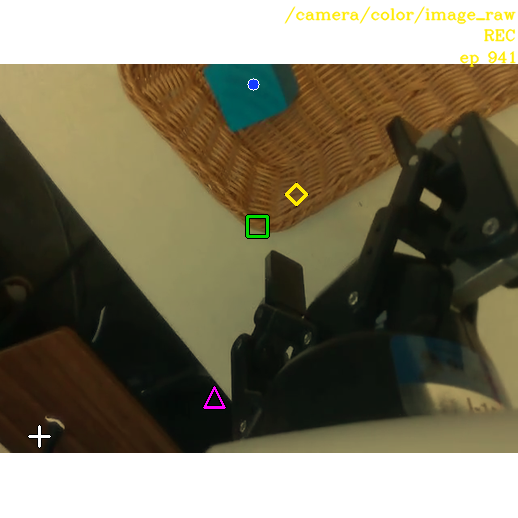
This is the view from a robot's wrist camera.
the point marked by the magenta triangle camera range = 181.6 cm
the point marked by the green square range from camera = 43.3 cm
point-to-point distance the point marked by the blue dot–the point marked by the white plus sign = 83.1 cm
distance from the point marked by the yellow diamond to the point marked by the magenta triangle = 150.3 cm
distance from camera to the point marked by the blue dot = 35.5 cm
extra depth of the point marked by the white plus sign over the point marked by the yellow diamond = 49.9 cm
